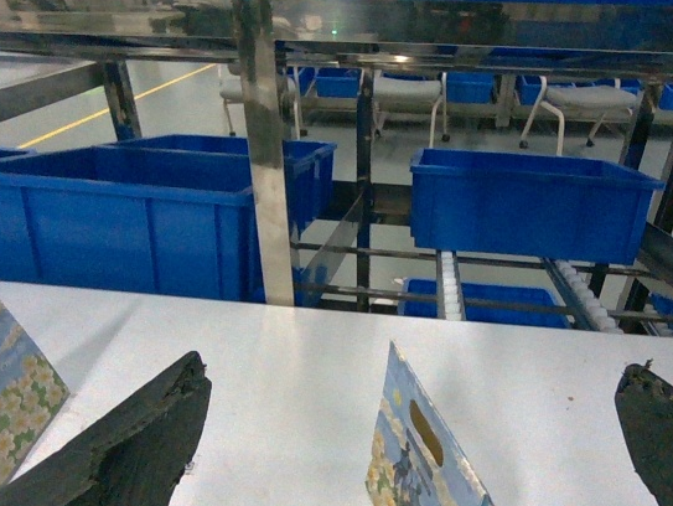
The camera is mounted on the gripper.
The estimated depth of the flower bag at (424,476) from the camera is 0.309 m.
The photo places the surface at (667,194) at a depth of 1.118 m.
The estimated depth of the surface at (423,501) from the camera is 0.314 m.
The camera is separated from the surface at (289,195) by 0.571 m.
Between the surface at (450,230) and the surface at (109,363), the one that comes first in depth is the surface at (109,363).
The actual distance between the flower bag at (424,476) and the surface at (289,195) is close to 0.351 m.
Measured from the camera, the surface at (376,480) sits behind the surface at (453,497) by 0.121 m.
